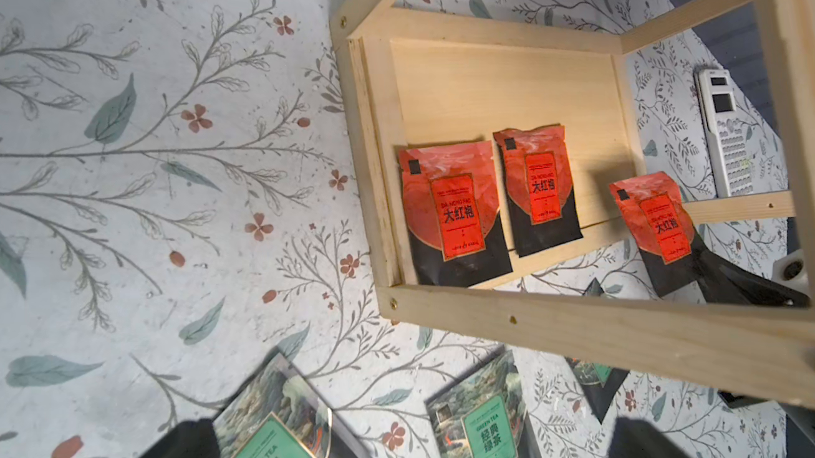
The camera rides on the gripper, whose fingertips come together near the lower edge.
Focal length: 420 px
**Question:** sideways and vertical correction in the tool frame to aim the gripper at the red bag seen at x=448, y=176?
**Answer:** right 0.026 metres; down 0.021 metres

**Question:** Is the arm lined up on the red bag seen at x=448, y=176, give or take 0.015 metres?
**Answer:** no

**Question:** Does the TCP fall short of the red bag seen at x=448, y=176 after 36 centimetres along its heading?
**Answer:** no

